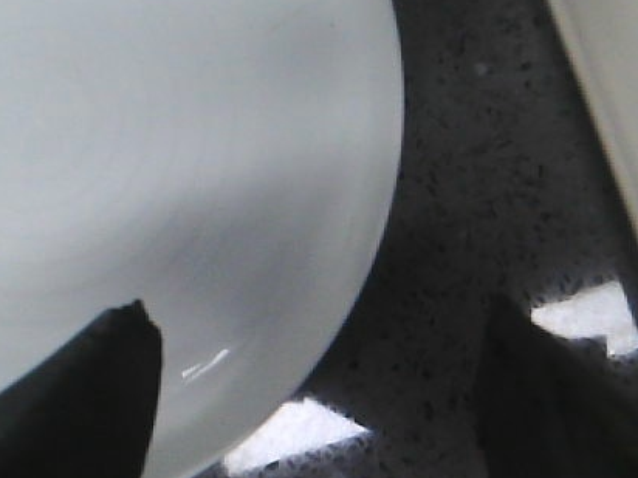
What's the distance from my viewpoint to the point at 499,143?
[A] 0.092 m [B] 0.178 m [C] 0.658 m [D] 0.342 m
B
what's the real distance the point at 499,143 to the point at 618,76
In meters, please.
0.030 m.
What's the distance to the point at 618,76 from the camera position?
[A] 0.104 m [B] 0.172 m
B
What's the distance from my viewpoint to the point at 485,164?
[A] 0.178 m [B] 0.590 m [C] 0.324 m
A
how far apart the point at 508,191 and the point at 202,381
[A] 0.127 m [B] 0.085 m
B
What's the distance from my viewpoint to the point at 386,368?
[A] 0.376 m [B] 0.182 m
B
